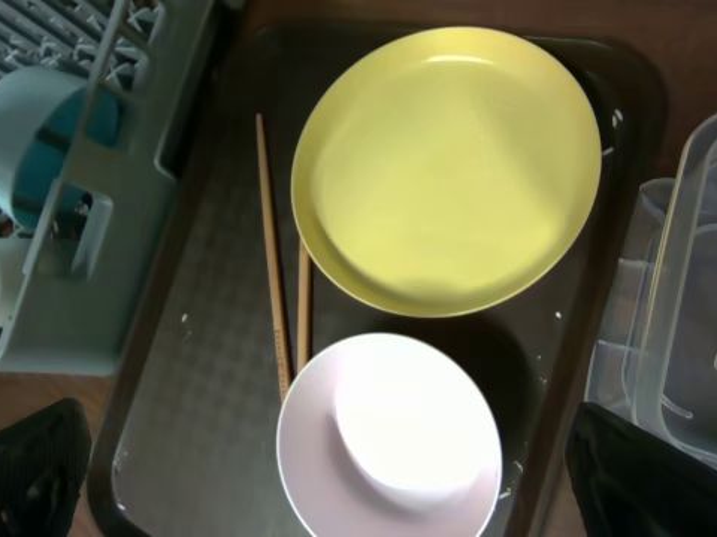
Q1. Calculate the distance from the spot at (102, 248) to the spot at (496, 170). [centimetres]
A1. Around 27.4 centimeters

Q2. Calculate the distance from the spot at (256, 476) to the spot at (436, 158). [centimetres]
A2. Around 24.2 centimeters

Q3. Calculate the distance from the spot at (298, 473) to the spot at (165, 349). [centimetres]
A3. Around 15.3 centimeters

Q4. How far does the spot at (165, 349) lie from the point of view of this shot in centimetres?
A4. Around 36.1 centimeters

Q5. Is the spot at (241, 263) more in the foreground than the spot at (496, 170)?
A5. No

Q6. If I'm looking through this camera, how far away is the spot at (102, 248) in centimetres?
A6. Around 33.4 centimeters

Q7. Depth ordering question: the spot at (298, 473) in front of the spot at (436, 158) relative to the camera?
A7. Yes

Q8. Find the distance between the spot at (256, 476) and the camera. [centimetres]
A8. Around 32.0 centimeters

